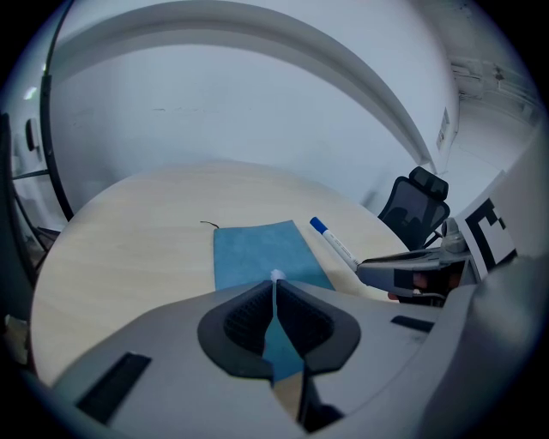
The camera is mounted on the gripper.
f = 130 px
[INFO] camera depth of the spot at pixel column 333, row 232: 0.302 meters
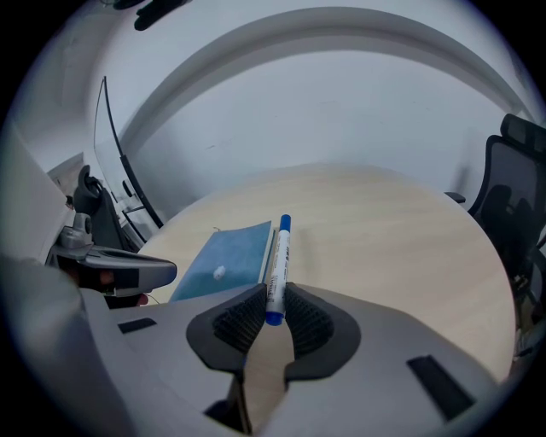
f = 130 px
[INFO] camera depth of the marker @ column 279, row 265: 0.128 meters
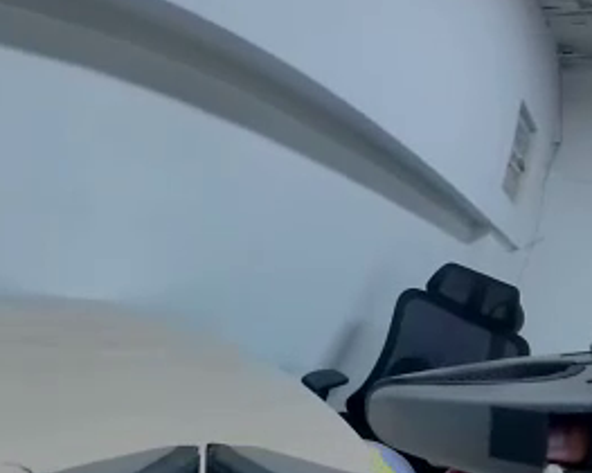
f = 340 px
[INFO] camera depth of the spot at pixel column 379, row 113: 1.124 meters
